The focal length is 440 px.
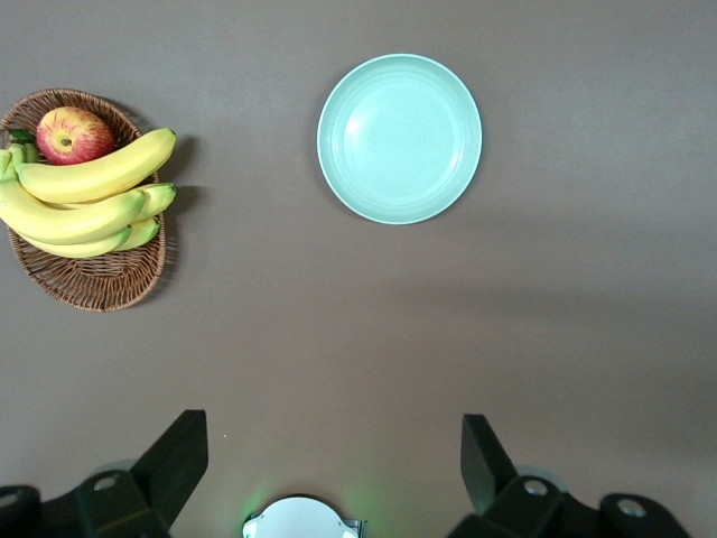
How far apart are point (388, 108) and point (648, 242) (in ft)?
1.274

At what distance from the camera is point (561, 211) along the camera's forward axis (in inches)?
22.31

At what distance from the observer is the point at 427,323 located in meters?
0.613

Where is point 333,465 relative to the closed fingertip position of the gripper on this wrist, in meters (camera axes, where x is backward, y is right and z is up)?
(-0.519, -0.035, -0.241)

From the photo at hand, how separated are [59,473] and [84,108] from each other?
577 mm

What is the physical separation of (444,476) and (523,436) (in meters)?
0.140

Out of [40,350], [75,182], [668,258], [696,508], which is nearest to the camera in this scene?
[75,182]

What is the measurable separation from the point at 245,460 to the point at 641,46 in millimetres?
785

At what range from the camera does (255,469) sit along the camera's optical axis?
0.689 meters

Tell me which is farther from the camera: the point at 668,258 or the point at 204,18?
the point at 668,258

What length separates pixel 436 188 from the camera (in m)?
0.552

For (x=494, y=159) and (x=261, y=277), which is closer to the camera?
(x=494, y=159)

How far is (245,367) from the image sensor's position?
63.9 centimetres

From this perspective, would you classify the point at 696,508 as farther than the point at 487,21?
Yes

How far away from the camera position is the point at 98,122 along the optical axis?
1.645 feet

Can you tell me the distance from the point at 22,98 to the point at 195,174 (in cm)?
20.9

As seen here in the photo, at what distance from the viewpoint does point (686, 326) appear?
0.607 meters

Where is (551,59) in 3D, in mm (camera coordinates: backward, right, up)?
(-518, 228, 257)

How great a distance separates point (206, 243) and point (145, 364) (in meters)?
0.215

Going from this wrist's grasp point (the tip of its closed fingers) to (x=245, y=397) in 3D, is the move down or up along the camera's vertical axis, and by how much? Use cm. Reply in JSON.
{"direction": "down", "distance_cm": 12.4}

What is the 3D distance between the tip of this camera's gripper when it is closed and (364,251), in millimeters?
433

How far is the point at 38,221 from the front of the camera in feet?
1.557

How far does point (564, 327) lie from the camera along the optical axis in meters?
0.611

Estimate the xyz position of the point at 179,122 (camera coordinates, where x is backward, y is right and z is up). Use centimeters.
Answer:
(-54.7, -23.1, 19.1)

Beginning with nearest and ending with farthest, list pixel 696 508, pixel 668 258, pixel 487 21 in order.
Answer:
pixel 487 21 → pixel 668 258 → pixel 696 508

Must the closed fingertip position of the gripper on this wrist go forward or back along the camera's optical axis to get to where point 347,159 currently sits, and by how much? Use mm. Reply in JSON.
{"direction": "forward", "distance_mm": 384}

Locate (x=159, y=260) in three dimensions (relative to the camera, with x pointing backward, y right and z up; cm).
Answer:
(-56.4, -26.4, 1.7)
